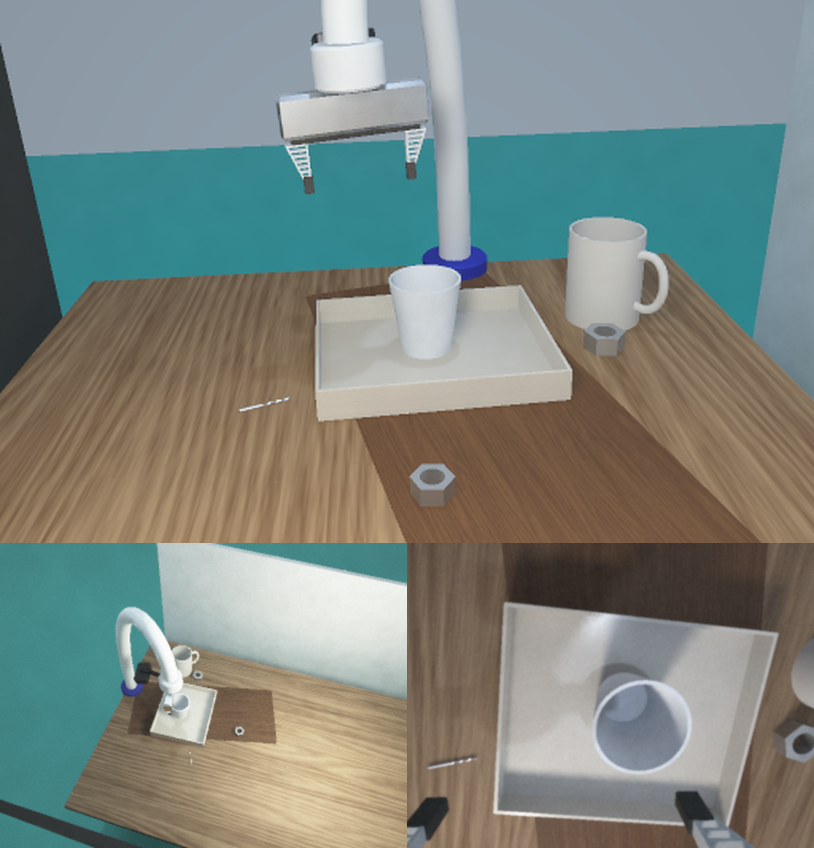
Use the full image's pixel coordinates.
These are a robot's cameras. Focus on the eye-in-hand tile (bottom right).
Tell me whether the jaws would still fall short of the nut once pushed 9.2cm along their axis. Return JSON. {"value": true}
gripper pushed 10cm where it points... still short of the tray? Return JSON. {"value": true}
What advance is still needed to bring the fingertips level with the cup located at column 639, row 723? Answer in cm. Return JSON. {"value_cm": 17.4}
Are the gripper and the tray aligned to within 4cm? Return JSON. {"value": true}
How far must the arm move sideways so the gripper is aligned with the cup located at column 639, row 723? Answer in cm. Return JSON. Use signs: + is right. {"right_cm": 6.7}
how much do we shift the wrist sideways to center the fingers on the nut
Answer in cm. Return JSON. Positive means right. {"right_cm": 25.3}
